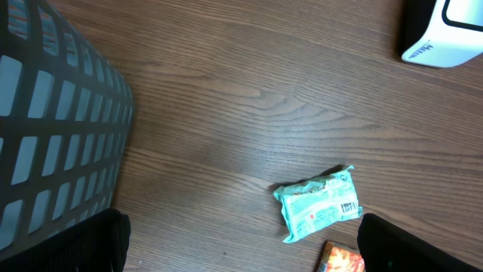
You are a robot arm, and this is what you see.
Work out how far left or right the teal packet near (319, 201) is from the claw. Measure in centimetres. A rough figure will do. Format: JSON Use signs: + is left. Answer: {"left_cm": -11}
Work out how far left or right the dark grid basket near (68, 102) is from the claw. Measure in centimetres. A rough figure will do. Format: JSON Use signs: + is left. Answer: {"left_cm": 11}
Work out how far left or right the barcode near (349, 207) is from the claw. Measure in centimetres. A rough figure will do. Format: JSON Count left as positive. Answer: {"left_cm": -15}
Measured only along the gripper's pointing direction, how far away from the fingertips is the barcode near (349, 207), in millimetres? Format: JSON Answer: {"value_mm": 194}
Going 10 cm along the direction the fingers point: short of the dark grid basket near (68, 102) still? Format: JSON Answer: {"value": false}
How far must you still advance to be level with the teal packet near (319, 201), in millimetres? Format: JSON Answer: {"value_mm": 191}
